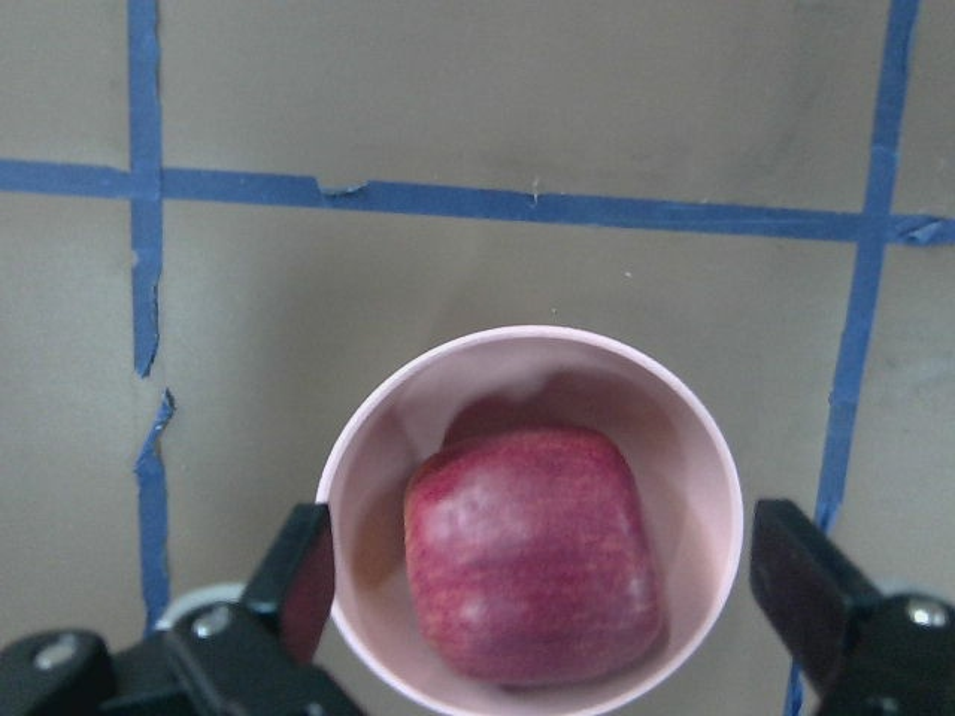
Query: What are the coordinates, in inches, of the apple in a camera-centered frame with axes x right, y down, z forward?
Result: 0.4, 2.3, 7.4
